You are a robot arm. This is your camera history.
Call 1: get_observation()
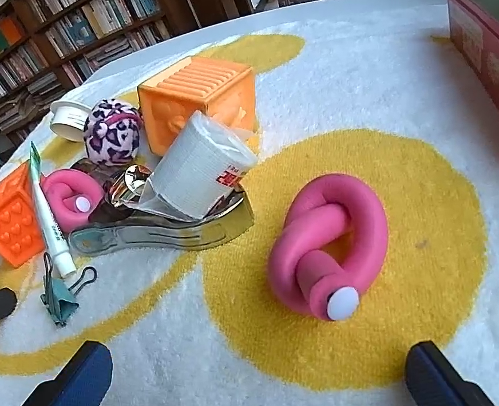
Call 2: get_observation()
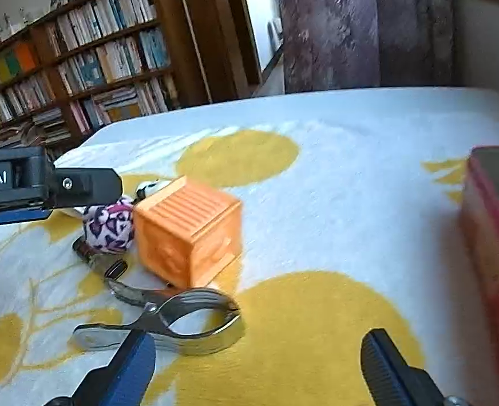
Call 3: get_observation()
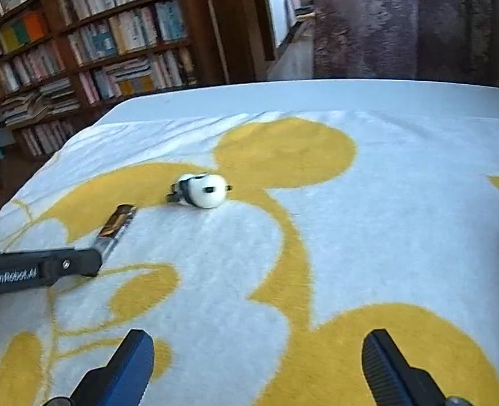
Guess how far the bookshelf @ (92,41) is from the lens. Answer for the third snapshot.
159.0 centimeters.
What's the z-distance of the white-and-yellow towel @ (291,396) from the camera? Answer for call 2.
16.2 centimeters.
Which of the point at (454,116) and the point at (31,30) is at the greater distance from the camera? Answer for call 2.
The point at (31,30).
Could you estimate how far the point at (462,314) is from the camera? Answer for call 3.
17.7 centimeters.
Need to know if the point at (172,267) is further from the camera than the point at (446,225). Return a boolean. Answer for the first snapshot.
True
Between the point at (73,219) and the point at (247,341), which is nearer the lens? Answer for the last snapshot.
The point at (247,341).
